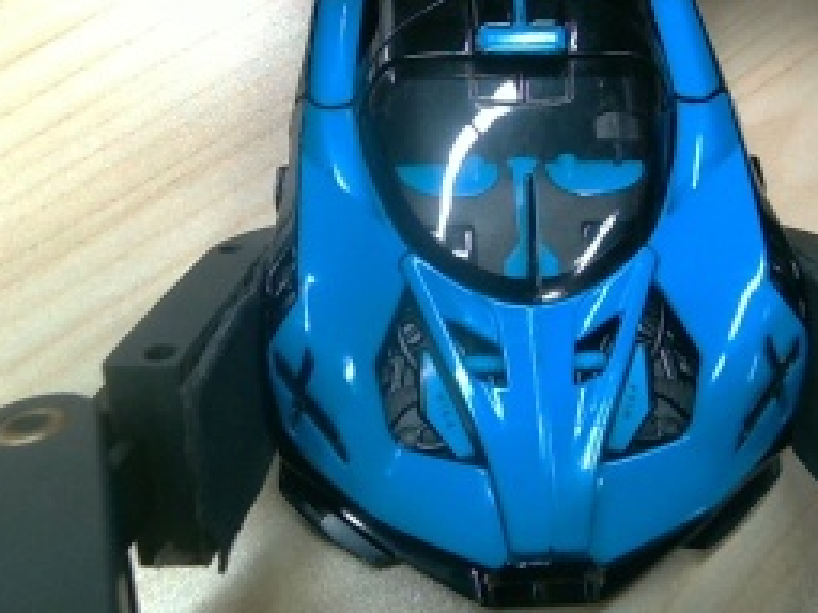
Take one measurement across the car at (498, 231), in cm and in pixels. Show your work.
True span ≈ 6.1 cm
Endpoints: (280, 206), (796, 267)
Apparent span = √((796 - 280)² + (267 - 206)²) = 520 px
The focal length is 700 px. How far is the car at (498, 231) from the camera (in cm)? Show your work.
Depth = focal length · true span / apparent span = 700 · 6.1 / 520 = 8.2 cm
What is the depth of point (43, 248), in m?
0.118
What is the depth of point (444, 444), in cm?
7.3
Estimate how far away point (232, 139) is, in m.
0.129
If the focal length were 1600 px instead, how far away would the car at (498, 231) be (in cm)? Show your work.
Depth = focal length · true span / apparent span = 1600 · 6.1 / 520 = 18.8 cm
